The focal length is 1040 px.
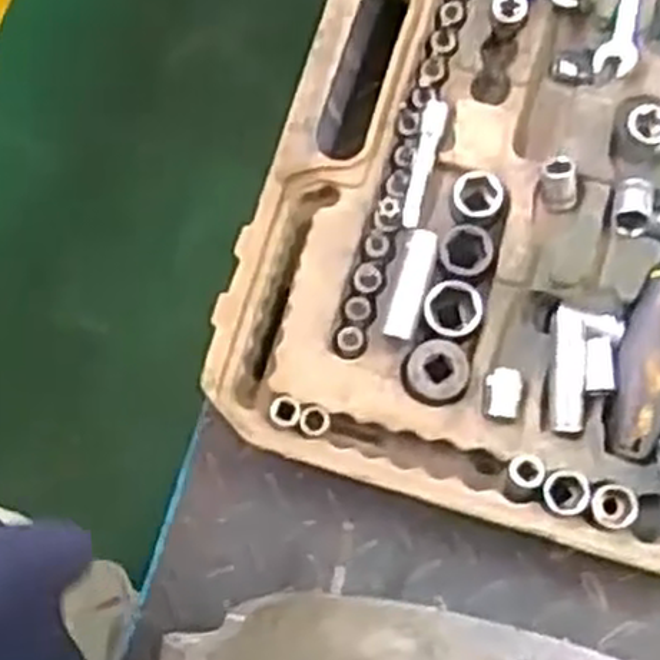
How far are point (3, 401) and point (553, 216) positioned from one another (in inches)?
32.52

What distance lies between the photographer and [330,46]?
626 millimetres

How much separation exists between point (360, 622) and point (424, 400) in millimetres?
127

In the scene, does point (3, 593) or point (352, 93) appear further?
point (352, 93)

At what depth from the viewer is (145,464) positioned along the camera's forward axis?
1197 millimetres

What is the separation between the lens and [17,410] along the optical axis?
123.0cm

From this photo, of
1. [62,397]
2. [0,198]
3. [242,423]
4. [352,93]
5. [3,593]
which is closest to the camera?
[3,593]

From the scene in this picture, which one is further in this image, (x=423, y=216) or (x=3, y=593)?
(x=423, y=216)

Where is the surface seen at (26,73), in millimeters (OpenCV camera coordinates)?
(-441, -373, 1485)

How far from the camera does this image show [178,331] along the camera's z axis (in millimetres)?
1346

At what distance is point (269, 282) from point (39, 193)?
942mm

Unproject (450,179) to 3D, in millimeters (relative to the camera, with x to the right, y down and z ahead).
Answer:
(70, -88, 612)

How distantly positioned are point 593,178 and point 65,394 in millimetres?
799

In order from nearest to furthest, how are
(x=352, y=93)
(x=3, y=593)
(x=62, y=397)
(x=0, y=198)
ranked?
(x=3, y=593)
(x=352, y=93)
(x=62, y=397)
(x=0, y=198)

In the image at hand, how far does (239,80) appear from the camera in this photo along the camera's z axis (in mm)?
1446

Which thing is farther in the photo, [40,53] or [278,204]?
[40,53]

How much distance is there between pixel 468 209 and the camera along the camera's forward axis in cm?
60.8

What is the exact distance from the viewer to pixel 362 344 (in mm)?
600

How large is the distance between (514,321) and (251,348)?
0.15 metres

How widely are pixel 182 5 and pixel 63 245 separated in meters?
0.39

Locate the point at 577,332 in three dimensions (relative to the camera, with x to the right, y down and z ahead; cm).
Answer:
(14.1, 0.2, 59.6)

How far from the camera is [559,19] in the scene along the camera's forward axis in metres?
0.64

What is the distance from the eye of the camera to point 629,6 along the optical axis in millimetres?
631
